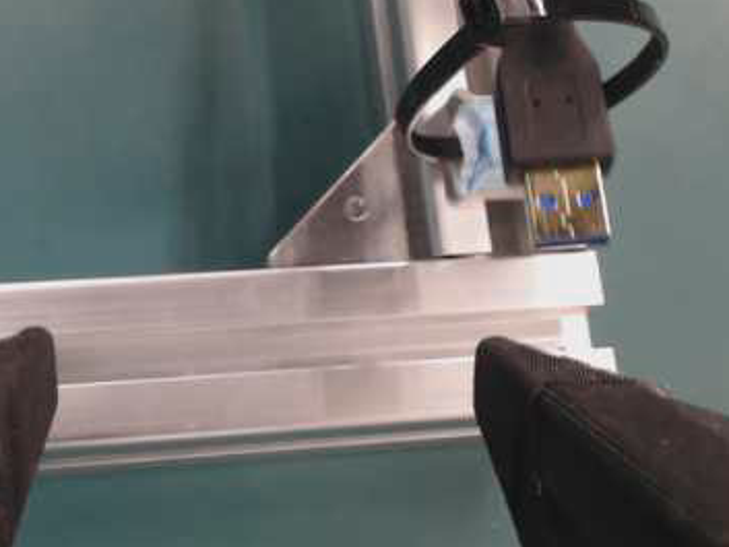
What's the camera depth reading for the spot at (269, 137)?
271 millimeters
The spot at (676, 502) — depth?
104 millimeters
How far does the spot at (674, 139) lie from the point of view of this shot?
293 millimeters
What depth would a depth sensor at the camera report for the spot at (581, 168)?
180 millimeters
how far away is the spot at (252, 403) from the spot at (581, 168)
75 millimeters
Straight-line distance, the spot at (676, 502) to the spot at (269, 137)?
178 millimeters
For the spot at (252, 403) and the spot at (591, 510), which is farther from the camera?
The spot at (252, 403)
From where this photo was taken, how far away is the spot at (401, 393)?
230 millimeters
